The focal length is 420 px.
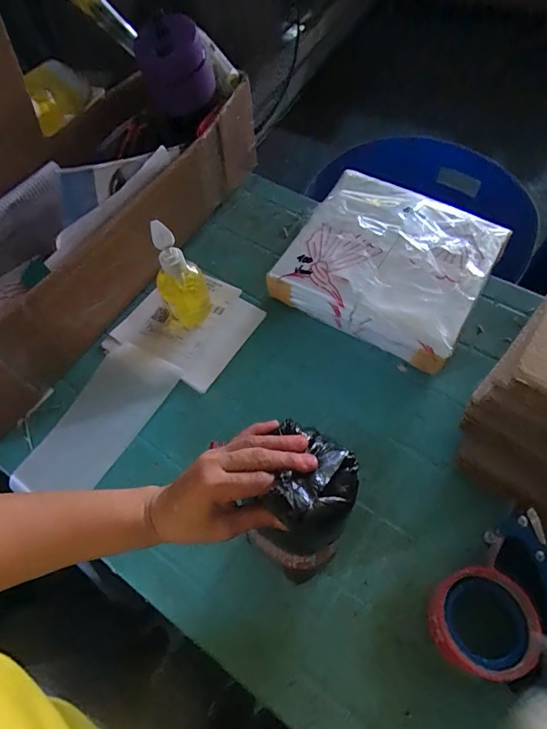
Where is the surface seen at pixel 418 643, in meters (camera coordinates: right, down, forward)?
(0.144, 0.276, 0.416)

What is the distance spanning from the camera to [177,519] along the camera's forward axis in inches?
12.49

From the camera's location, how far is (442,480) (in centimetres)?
48.0

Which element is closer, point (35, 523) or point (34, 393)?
point (35, 523)

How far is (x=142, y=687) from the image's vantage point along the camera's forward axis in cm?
92.9

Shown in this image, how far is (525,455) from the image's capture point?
439 millimetres

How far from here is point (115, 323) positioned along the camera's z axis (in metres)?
0.603

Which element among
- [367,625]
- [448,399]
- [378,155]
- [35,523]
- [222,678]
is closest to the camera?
[35,523]

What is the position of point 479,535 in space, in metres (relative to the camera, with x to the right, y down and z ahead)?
(0.223, 0.184, 0.452)

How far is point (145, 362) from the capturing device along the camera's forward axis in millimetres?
565

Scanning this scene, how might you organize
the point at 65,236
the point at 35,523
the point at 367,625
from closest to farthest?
1. the point at 35,523
2. the point at 367,625
3. the point at 65,236

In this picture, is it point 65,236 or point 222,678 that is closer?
point 65,236

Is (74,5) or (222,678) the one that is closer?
(74,5)

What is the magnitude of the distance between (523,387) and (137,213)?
489mm

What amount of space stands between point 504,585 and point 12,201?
67.6 cm

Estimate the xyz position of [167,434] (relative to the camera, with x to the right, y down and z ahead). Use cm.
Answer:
(-13.7, 9.0, 54.2)

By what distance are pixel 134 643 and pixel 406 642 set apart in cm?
80.9

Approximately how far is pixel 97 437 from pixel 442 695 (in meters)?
0.463

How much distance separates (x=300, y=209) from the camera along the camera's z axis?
2.254 ft

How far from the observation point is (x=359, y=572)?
457 millimetres

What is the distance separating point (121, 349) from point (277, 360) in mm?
212

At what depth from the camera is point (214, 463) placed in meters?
0.318

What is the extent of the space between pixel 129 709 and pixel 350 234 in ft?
3.485
